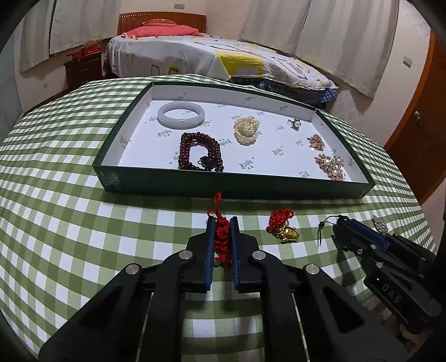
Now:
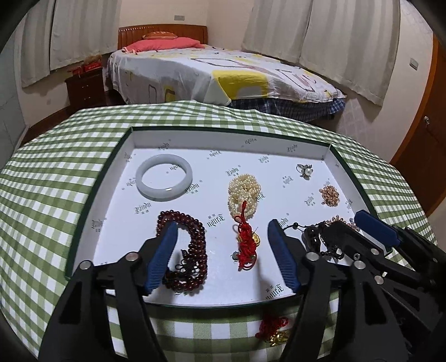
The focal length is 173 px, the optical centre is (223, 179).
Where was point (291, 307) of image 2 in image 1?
[294, 210]
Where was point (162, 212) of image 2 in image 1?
[184, 133]
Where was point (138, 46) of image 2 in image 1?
[138, 32]
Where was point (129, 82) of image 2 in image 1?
[129, 65]
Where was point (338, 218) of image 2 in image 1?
[323, 156]
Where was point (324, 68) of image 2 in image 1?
[318, 60]
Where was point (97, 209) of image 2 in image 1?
[126, 129]
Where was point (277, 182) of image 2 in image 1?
[271, 128]
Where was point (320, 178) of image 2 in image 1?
[307, 132]
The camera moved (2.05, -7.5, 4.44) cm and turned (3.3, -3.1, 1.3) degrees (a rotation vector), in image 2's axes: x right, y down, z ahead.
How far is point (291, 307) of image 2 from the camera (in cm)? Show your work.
Same point in image 1: (294, 210)
Lens distortion: too large to triangulate
Depth by eye ≈ 11.3 cm
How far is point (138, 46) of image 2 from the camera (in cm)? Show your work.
Same point in image 1: (138, 32)
Lens distortion: too large to triangulate
Depth by eye ≈ 126.4 cm
